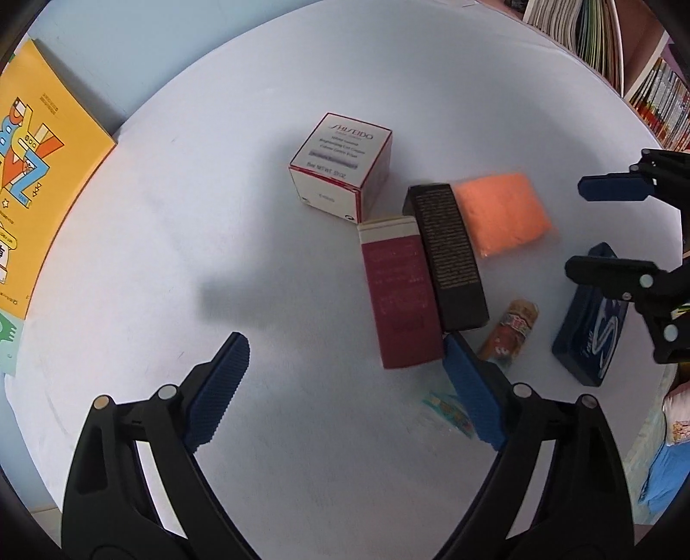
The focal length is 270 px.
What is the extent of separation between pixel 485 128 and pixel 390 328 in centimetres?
17.6

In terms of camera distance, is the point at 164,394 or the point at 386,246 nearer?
the point at 164,394

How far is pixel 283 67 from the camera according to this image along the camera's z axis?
8.05 inches

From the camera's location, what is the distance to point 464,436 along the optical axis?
0.115 metres

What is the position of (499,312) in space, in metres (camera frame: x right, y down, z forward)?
(0.087, 0.025, 0.133)

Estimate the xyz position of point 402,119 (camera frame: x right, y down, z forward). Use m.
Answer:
(0.041, -0.112, 0.174)

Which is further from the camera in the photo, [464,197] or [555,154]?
[555,154]

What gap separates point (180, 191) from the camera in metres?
0.170

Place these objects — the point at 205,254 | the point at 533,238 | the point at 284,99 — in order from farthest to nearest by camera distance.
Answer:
the point at 284,99 → the point at 205,254 → the point at 533,238

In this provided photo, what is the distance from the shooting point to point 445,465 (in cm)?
11.0

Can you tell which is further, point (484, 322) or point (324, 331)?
point (324, 331)

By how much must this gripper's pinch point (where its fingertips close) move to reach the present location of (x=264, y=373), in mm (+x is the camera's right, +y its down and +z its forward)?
(-45, 23, 2)

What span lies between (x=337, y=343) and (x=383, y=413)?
0.148ft

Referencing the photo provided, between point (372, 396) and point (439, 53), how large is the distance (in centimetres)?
31.8

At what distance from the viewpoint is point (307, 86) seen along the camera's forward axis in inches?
7.53

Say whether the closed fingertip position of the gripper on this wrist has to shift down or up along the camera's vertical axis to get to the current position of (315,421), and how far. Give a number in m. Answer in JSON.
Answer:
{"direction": "down", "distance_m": 0.046}

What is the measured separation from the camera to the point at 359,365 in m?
0.131

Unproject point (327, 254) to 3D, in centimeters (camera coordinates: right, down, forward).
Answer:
(-1.1, -0.8, 14.9)

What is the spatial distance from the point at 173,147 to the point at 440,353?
261mm

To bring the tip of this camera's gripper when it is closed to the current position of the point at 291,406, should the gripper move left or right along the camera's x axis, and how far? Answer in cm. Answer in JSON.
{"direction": "left", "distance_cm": 3.0}

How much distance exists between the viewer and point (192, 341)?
0.456 feet

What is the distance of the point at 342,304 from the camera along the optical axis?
5.52 inches

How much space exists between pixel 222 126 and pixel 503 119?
0.241m

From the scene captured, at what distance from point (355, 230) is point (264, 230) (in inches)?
2.17

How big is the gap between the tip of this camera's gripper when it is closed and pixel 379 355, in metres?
0.020

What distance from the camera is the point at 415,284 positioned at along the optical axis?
0.364ft

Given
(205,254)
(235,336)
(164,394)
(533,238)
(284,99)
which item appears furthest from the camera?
(284,99)
